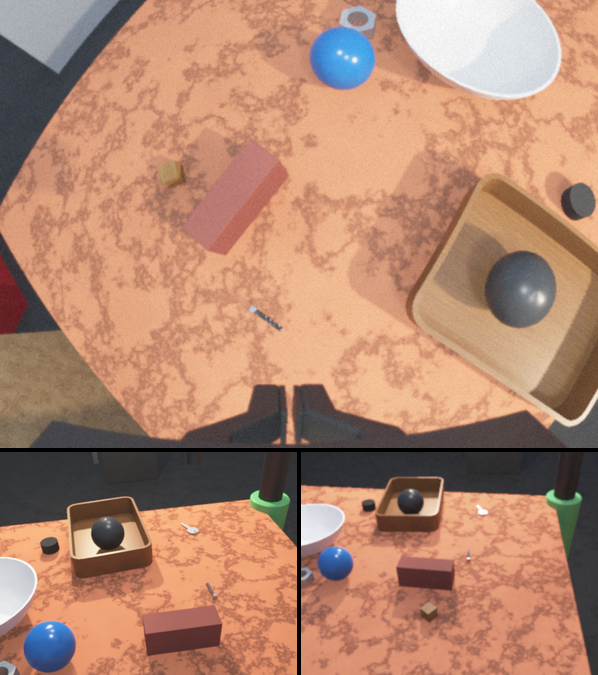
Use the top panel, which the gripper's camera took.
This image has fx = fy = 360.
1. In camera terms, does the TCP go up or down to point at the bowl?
up
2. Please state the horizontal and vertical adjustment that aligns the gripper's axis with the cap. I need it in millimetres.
298 millimetres right, 80 millimetres up
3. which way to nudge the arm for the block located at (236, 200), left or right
left
